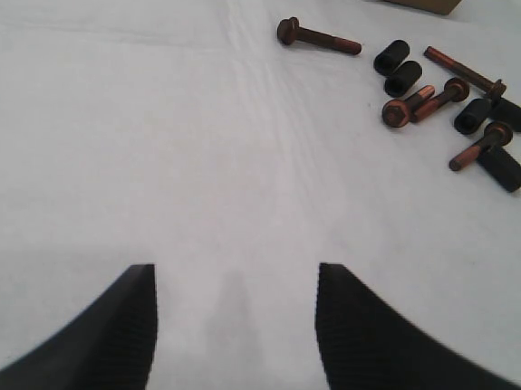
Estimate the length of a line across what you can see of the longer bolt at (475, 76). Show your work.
Real size ~ 7.3 cm
Opposite edges: (428, 46), (502, 93)
Size in pixels = sqrt((502 - 428)**2 + (93 - 46)**2) = 88 px
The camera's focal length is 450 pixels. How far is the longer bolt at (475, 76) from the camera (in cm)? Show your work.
Depth = focal length * real size / size in pixels = 450 * 7.3 / 88 = 37.3 cm
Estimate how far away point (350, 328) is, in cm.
9.2
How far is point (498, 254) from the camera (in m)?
0.285
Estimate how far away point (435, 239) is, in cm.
27.4
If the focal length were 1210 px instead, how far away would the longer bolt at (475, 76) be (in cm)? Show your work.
Depth = focal length * real size / size in pixels = 1210 * 7.3 / 88 = 100.4 cm
